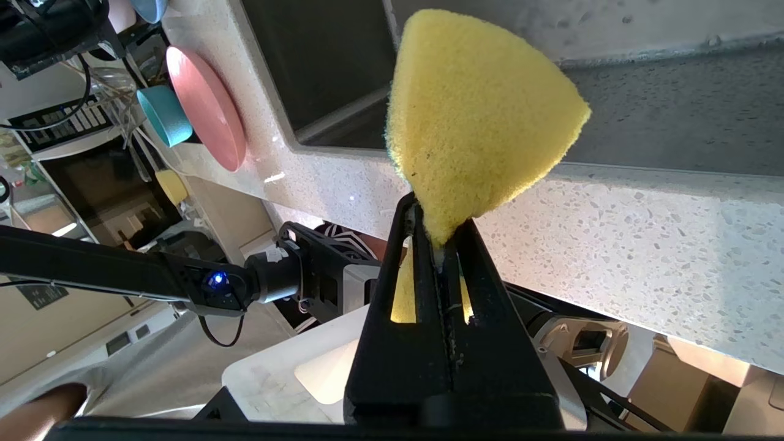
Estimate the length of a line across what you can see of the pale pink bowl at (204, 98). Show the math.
Actual span ≈ 19.5 cm
Edge pixels: (175, 47), (241, 164)
Apparent span = √((241 − 175)² + (164 − 47)²) = 134 px
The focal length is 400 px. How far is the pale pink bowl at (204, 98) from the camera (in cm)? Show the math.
Depth = focal length × actual span / apparent span = 400 × 19.5 / 134 = 58.2 cm
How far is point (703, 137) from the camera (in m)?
0.225
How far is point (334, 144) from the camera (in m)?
0.482
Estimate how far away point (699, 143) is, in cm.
22.1
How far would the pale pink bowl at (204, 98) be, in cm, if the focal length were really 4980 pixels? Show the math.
Depth = focal length × actual span / apparent span = 4980 × 19.5 / 134 = 724.7 cm
